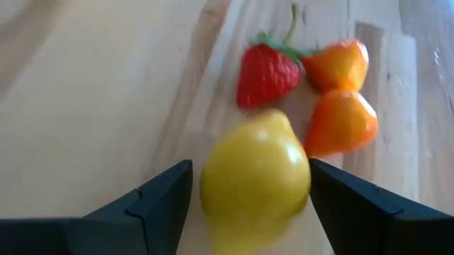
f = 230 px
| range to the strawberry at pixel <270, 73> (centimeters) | 10.7 |
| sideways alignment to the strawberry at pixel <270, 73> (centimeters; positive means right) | 0.8 |
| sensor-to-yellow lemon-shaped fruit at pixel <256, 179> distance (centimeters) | 8.0 |
